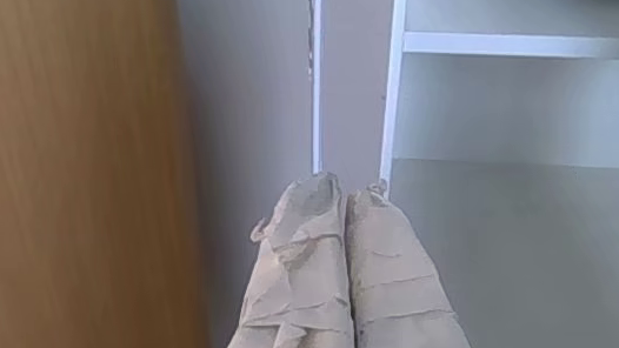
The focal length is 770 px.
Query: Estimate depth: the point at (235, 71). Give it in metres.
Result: Roughly 0.52 m.
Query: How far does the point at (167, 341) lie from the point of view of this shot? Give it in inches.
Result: Roughly 20 in.
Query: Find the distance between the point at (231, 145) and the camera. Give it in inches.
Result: Roughly 22 in.
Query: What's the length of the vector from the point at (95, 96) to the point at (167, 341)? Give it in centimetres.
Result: Roughly 19 cm.
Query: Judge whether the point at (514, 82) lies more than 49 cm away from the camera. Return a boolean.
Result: True
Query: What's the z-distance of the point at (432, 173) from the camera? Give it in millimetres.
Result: Roughly 1154 mm.
